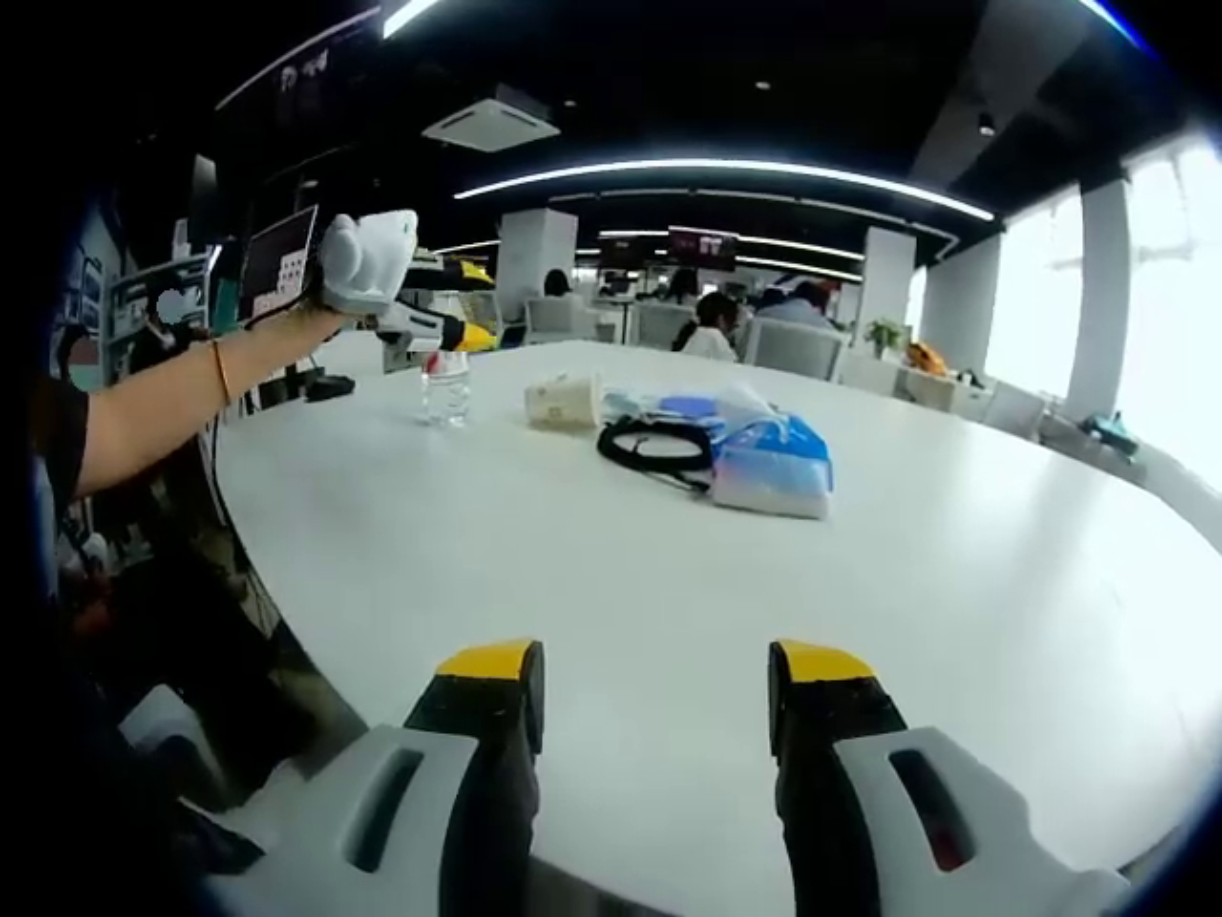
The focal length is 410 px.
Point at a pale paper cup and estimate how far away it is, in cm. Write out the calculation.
Position in the image: (560, 404)
Endpoints: (526, 403), (600, 403)
Apparent size = 600 - 526 = 74 px
Physical size: about 8.8 cm
Distance = focal length * physical size / apparent size = 410 * 8.8 / 74 = 48.8 cm
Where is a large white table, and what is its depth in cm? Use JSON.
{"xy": [631, 574], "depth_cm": 24.3}
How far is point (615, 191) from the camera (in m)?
4.56
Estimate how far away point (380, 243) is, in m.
0.21
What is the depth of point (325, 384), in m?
0.56
